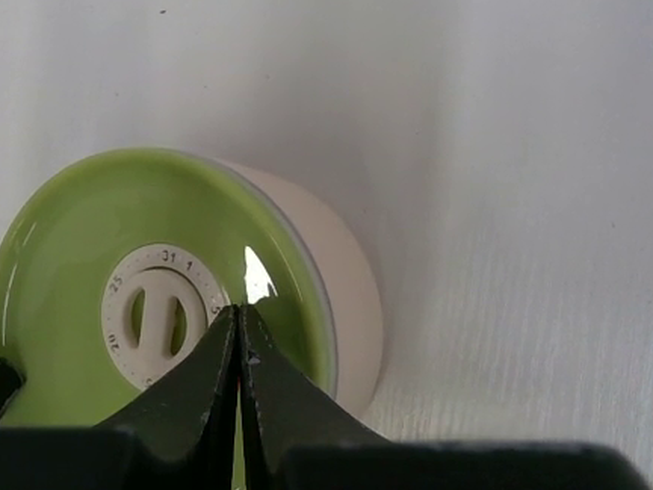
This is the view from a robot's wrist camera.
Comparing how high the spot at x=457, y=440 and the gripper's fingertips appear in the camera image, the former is lower.
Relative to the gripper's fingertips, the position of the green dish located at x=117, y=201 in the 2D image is higher.
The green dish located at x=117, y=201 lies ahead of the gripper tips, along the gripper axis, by 34 millimetres.
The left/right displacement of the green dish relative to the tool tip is 34 millimetres left.
